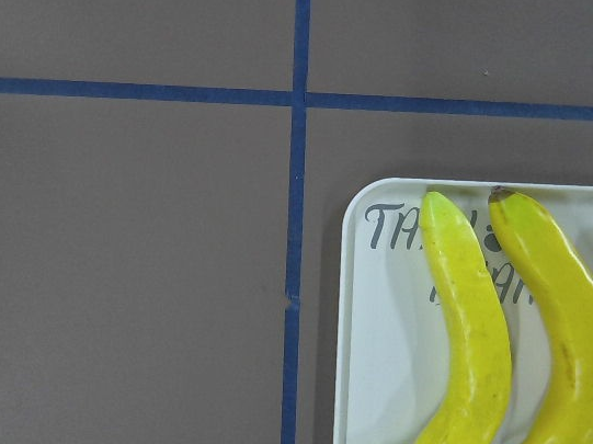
Could you estimate how far point (242, 300) is from the camera, in inches? No need to be exact. Digits only.
Answer:
14
Estimate the distance that separates point (203, 259) and point (99, 281). (Unit: inches) No need to be exact. Digits only.
Answer:
3
Can you estimate how far point (561, 134) is from point (45, 144), in inches? No need to be exact. Digits only.
Answer:
14
